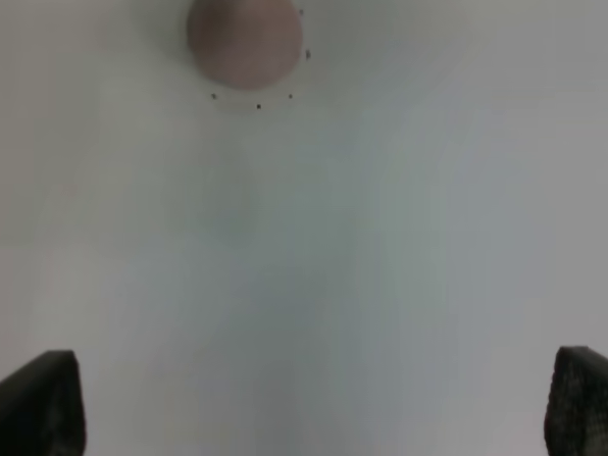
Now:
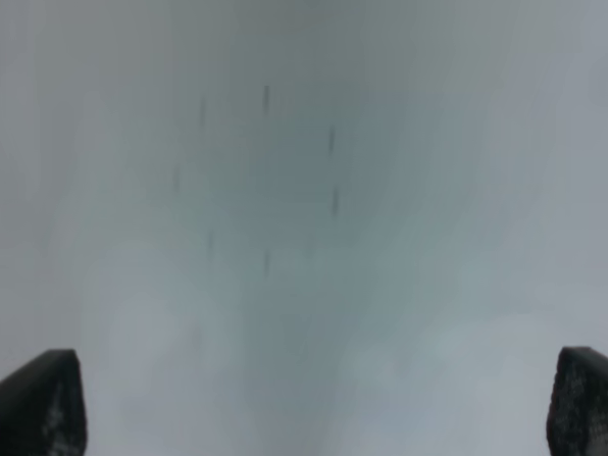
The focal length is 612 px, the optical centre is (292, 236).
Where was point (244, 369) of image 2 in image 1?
[241, 196]
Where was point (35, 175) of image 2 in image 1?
[71, 56]
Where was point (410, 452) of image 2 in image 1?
[392, 255]
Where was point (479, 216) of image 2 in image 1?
[416, 52]
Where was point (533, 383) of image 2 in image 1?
[484, 178]
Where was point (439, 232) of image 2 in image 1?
[387, 66]
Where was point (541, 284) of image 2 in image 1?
[473, 97]
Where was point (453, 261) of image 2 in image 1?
[402, 87]
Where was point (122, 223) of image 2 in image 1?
[138, 85]
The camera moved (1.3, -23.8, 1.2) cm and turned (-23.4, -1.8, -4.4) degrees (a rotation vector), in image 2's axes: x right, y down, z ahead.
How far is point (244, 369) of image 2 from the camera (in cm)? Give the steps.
Match in image 1: (241, 196)
Lens distortion: small
Corrected for the turn = (241, 196) rotated by (23.4, 1.8, 4.4) degrees = (270, -81)
Disparity in y = -81 - 369 = -450 px
Pixels from centre = -81 - 236 = -317 px
Depth = (focal length * move down - pixels from centre * move ahead) / disparity = (612 * (-23.8) - (-317) * 1.2) / (-450) = (-14565.6 - (-380.4)) / (-450) = -14185.2 / (-450) = 31.5 cm
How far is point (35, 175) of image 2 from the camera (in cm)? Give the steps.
Match in image 1: (71, 56)
Lens distortion: small
Corrected for the turn = (71, 56) rotated by (23.4, 1.8, 4.4) degrees = (69, -291)
Disparity in y = -291 - 175 = -466 px
Pixels from centre = -291 - 236 = -527 px
Depth = (focal length * move down - pixels from centre * move ahead) / disparity = (612 * (-23.8) - (-527) * 1.2) / (-466) = (-14565.6 - (-632.4)) / (-466) = -13933.2 / (-466) = 29.9 cm
